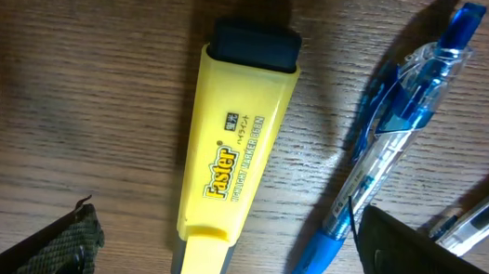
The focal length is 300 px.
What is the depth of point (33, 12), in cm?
8.1
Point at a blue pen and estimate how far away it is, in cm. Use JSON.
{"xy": [406, 100], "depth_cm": 8.6}
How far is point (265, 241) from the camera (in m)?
0.136
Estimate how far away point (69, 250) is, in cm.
7.8
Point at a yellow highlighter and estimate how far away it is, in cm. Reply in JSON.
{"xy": [249, 70], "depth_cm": 7.5}
